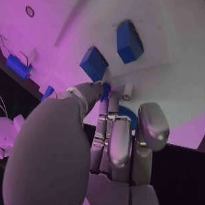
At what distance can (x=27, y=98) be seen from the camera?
61.4 centimetres

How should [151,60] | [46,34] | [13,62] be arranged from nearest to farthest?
[151,60], [46,34], [13,62]

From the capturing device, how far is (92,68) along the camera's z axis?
0.080m

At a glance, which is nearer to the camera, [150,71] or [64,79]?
[150,71]

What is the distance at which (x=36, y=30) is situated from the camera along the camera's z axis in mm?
88

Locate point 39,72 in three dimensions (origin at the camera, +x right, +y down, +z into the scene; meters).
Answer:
(-0.152, -0.066, 0.190)

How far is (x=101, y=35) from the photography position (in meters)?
0.072

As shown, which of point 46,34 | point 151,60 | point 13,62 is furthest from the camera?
point 13,62

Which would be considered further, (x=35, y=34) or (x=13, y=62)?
(x=13, y=62)

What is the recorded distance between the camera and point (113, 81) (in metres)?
0.112

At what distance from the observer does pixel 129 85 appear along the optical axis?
0.107 m

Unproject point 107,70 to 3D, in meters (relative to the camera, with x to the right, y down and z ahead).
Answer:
(0.006, -0.028, 0.099)

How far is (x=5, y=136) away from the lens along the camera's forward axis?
17.0cm

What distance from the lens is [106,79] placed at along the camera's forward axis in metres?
0.112

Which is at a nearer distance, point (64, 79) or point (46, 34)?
point (46, 34)

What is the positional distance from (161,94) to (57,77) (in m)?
0.172

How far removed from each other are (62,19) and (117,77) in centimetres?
7.3

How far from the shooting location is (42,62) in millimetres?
147

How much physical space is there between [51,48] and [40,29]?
27mm

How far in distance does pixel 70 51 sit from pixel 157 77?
95 millimetres

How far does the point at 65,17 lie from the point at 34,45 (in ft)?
0.287

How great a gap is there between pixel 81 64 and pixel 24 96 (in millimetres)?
823

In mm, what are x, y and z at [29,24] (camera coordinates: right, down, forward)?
(-86, -87, 81)
